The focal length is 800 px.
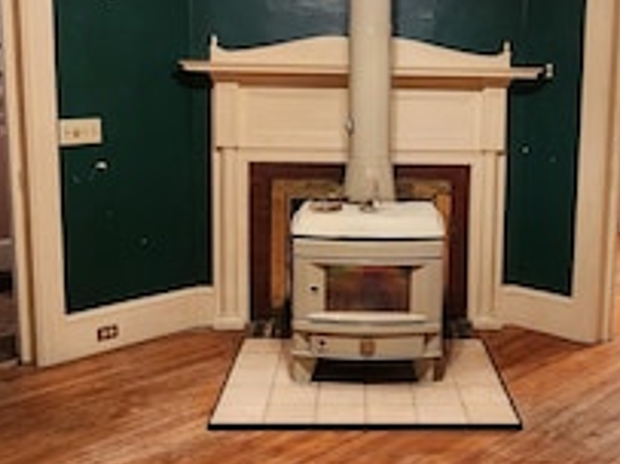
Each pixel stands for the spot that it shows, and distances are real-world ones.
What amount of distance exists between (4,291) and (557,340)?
3359mm

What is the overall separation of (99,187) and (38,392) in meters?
0.97

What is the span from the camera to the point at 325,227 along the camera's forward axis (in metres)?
3.26

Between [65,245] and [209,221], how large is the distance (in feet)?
2.50

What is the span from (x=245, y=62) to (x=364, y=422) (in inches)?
73.9

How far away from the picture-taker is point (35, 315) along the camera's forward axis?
3.75 meters

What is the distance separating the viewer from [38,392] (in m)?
3.48

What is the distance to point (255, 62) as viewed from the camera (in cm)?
397

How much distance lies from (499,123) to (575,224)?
644 millimetres

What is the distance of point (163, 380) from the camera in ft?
11.7

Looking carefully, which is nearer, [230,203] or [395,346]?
[395,346]

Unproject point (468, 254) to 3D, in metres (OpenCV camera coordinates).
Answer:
(0.86, 0.12, 4.17)

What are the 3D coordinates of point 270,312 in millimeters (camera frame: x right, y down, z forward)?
(-183, 420, 4267)

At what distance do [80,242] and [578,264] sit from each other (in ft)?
7.95

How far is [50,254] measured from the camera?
3723 mm

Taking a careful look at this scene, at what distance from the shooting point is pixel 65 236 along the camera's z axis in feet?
12.4

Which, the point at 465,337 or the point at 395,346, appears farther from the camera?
the point at 465,337

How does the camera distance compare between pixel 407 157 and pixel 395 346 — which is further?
pixel 407 157

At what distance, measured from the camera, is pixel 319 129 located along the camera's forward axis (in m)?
4.04

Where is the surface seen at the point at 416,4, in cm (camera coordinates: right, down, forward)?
(56, -116, 396)

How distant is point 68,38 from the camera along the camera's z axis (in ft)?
12.0
